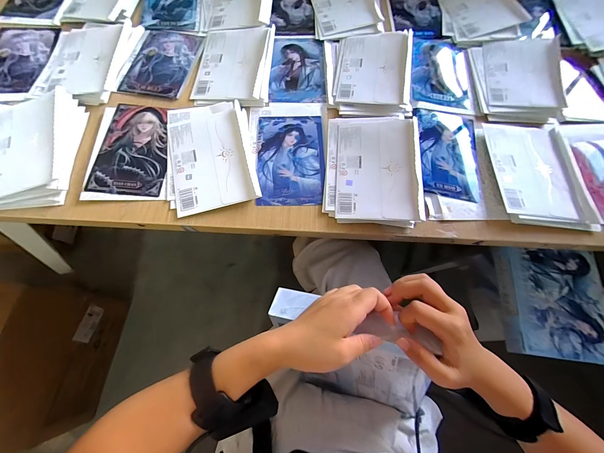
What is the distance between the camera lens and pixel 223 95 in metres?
0.47

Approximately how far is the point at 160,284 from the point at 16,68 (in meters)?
0.75

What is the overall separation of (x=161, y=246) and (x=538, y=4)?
1.32 meters

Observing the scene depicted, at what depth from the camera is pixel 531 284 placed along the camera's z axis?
0.52m

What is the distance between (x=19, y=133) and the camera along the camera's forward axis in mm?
418

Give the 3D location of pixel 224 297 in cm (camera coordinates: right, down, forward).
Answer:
(-30.9, 28.1, 106.2)

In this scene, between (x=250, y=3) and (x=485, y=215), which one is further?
(x=250, y=3)

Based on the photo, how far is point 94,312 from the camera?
84.0cm

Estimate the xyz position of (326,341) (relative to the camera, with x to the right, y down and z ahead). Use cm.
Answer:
(2.2, 10.4, 24.1)

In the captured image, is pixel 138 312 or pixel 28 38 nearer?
pixel 28 38

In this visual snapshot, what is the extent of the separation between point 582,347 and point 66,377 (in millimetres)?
1244

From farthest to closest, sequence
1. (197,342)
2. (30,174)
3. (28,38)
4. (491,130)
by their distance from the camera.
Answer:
(197,342), (28,38), (491,130), (30,174)

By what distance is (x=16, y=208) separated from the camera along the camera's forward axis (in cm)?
38.6

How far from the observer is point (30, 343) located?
645 millimetres

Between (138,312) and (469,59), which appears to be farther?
(138,312)

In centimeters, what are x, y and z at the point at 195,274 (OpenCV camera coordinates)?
(-42.4, 19.3, 106.1)

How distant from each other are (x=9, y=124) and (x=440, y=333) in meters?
0.68

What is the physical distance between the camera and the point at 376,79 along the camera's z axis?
0.49 metres

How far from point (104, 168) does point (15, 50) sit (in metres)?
0.35

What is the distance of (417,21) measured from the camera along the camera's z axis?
0.59 metres

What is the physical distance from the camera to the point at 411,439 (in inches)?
15.86

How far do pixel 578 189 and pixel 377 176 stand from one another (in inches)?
12.75

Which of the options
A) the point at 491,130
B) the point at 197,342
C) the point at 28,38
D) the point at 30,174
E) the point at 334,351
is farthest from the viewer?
the point at 197,342
